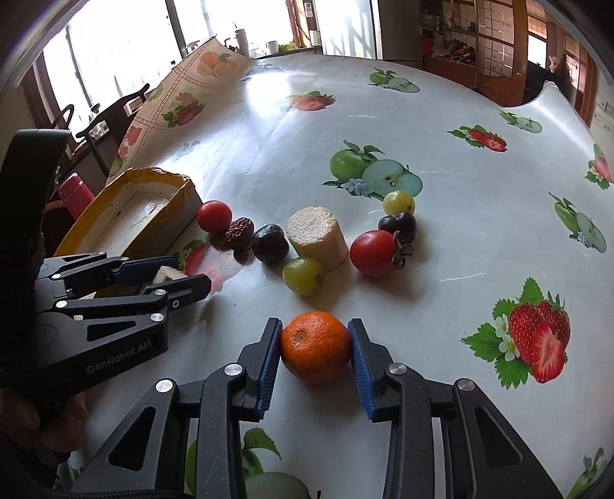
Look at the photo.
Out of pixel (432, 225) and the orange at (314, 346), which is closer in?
Closer: the orange at (314, 346)
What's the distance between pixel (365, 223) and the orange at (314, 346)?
Best guess: 4.5 in.
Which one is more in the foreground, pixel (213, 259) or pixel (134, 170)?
Pretty sure it's pixel (213, 259).
